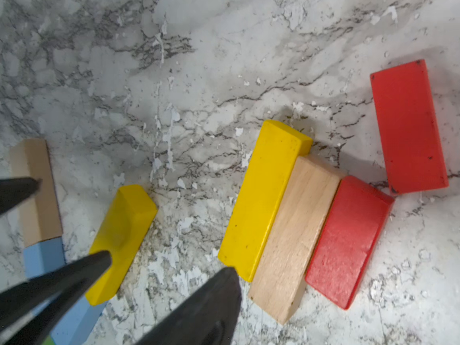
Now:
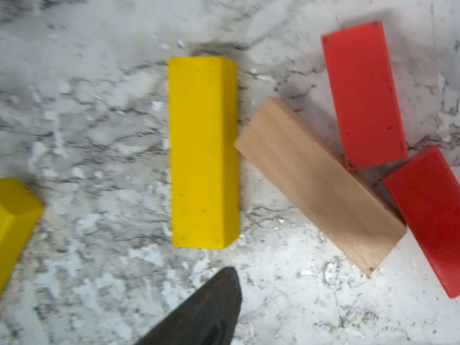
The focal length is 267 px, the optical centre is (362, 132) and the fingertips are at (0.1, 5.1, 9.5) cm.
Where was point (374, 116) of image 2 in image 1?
[415, 146]
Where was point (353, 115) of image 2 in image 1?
[396, 145]
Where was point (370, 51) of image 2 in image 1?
[413, 87]
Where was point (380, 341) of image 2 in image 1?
out of view
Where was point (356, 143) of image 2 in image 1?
[398, 170]
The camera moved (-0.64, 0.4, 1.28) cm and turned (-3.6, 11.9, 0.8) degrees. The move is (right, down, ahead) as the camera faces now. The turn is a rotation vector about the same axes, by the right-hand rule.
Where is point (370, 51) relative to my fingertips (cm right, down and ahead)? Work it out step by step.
Same point in image 1: (413, 87)
Lens distortion: small, but non-square pixels can throw off triangulation
Depth ≈ 12.3 cm
Right of the camera ≈ 0.4 cm
Down from the camera ≈ -3.5 cm
From the fingertips = (right, down, depth) − fingertips = (0.4, -3.5, 12.3) − (0.1, 5.1, 9.5) = (0.3, -8.6, 2.8) cm
Between the fingers? no
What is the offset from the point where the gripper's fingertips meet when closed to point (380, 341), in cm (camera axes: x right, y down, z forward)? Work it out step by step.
Same point in image 1: out of view, so can't triangulate
Depth ≈ 14.3 cm
Right of the camera ≈ 1.0 cm
Down from the camera ≈ 10.5 cm
From the fingertips = (right, down, depth) − fingertips = (1.0, 10.5, 14.3) − (0.1, 5.1, 9.5) = (0.9, 5.4, 4.8) cm
Between the fingers? no
